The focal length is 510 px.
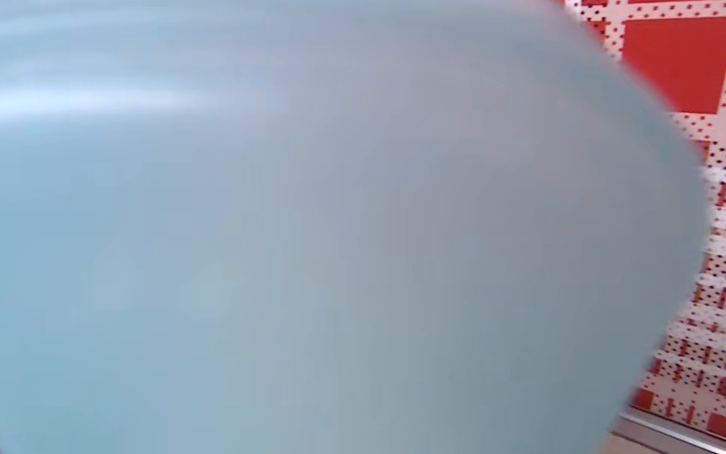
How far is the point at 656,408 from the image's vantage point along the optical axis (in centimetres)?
61.9

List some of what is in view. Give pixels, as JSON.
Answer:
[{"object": "light blue pencil case", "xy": [263, 288]}]

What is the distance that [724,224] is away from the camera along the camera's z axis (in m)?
0.493

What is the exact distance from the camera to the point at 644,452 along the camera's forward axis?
0.562 meters

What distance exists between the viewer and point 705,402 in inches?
23.12

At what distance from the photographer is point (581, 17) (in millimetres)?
458

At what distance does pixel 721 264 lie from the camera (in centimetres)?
51.3

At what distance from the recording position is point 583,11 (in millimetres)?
454

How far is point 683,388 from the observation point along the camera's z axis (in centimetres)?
59.3
